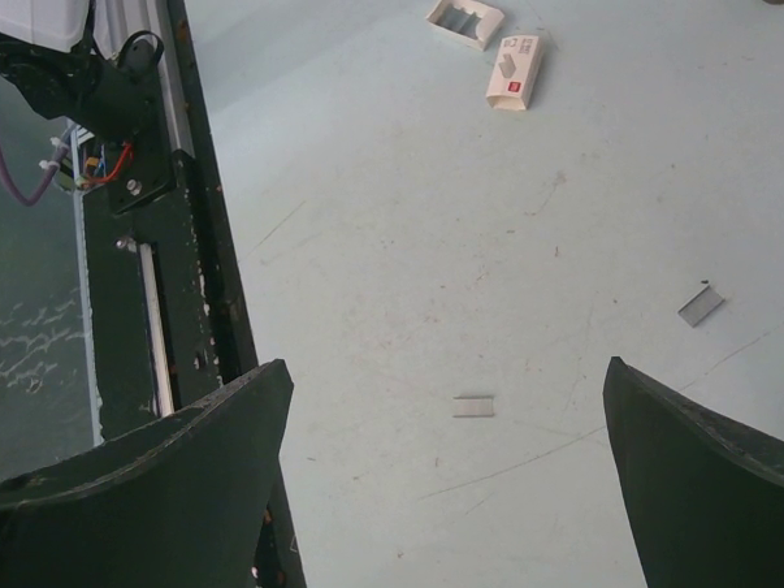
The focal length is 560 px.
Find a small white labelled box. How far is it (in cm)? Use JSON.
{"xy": [520, 48], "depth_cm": 42.4}
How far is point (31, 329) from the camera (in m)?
0.521
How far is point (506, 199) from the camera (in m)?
0.412
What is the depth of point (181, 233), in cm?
50.0
